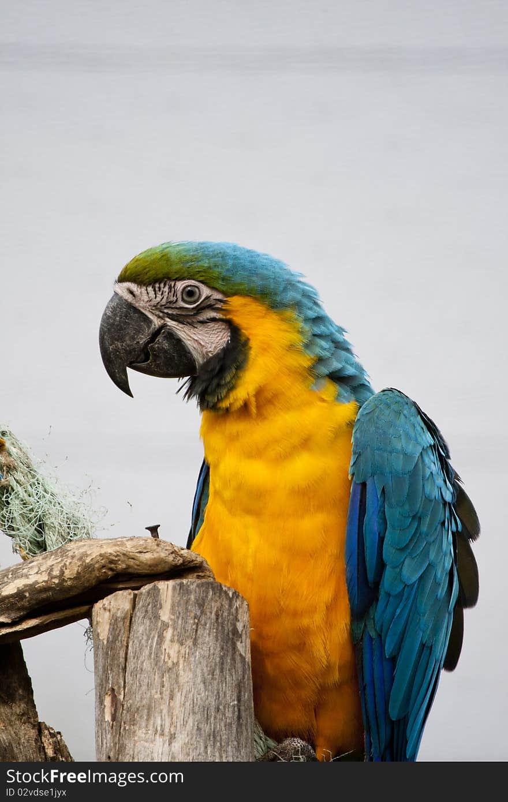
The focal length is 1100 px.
Can you estimate how wide the macaw @ (x=308, y=495) actually is? A rough figure will do. Tell me briefly. I'd put it at 17 centimetres.
How much distance separates the camera from the macaw @ (x=308, y=495)? A rough figure will do. Tell me briefly. 66 centimetres or so.
